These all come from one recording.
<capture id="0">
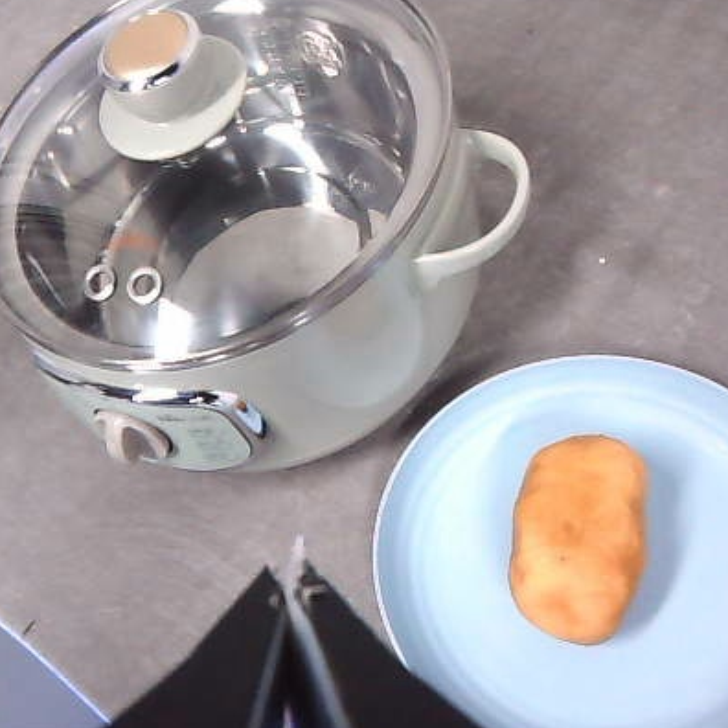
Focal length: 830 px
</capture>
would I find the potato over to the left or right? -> Right.
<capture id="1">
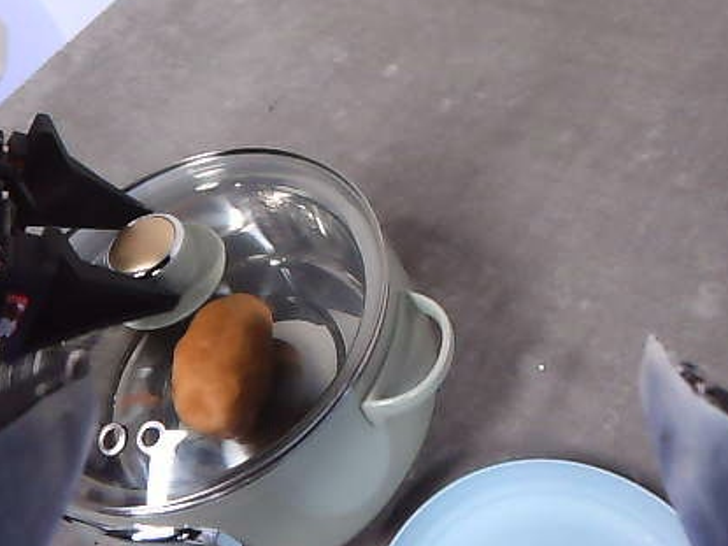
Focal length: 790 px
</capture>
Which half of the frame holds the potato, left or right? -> Left.
